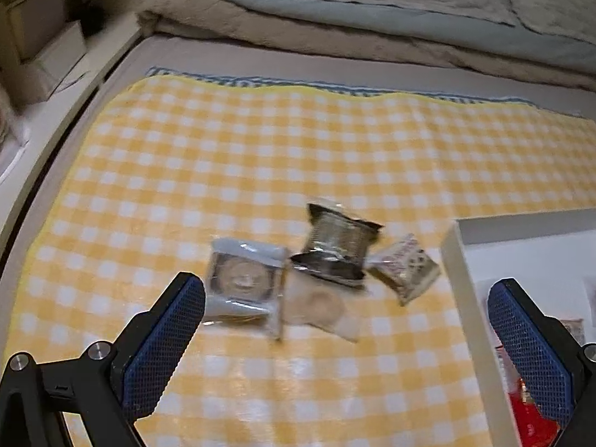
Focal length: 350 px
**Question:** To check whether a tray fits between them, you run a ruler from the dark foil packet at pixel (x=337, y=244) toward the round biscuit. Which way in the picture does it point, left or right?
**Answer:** left

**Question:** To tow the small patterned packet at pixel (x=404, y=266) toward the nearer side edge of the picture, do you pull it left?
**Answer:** no

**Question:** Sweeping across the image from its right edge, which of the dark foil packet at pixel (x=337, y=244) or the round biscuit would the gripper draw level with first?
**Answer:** the dark foil packet

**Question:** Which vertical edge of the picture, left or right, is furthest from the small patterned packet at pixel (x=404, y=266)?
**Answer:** left

